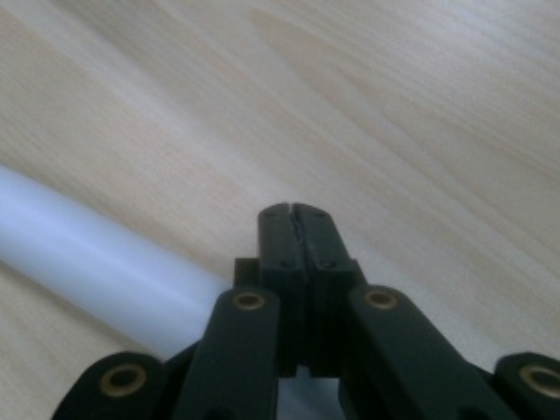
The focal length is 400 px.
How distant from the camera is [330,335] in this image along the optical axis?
0.08 metres

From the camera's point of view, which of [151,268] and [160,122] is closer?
[151,268]

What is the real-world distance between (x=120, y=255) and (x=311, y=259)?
4.7 cm

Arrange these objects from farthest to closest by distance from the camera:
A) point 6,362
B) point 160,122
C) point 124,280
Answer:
point 160,122
point 6,362
point 124,280

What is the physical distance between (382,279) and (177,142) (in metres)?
0.08

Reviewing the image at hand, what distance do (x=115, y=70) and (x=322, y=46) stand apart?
0.08 metres

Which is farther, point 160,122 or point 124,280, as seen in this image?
point 160,122

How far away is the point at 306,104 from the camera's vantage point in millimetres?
148

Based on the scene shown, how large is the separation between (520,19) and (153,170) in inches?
6.37

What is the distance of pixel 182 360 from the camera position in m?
0.06

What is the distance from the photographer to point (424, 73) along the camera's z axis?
6.17 inches

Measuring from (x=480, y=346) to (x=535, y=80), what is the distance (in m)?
0.10

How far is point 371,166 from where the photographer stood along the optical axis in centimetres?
14.0

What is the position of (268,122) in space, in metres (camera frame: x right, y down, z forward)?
(-0.005, -0.032, 0.145)

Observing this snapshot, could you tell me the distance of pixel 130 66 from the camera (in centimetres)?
15.1

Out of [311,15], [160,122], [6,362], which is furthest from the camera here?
[311,15]

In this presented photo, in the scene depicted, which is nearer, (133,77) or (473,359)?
(473,359)

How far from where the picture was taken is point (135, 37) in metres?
0.16

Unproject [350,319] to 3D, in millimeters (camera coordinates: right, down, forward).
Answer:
(12, 19, 70)

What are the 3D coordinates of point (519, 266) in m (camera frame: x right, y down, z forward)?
(0.076, 0.018, 0.130)

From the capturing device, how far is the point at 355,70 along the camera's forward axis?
0.510ft

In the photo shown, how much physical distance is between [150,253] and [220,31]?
107 mm

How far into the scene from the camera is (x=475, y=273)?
0.422 feet
